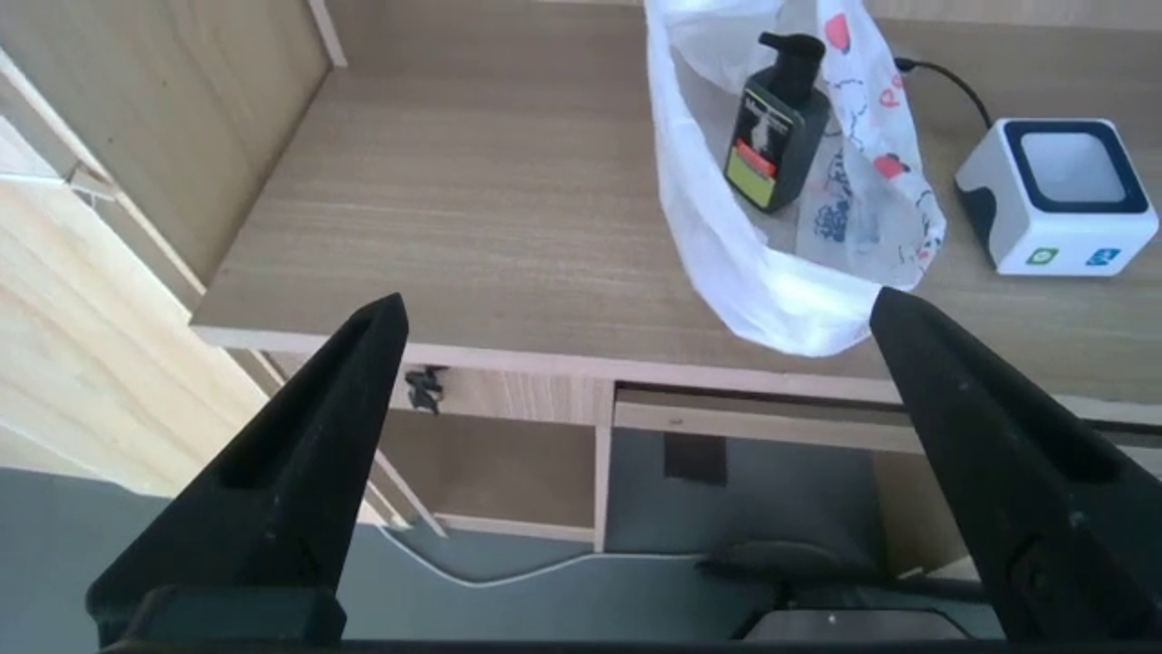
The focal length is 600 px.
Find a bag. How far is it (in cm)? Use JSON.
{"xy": [797, 273], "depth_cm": 34.4}
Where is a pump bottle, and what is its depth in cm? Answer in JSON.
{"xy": [777, 126], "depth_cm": 43.3}
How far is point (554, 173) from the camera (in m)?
0.52
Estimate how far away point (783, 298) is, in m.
0.36
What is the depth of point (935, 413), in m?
0.11
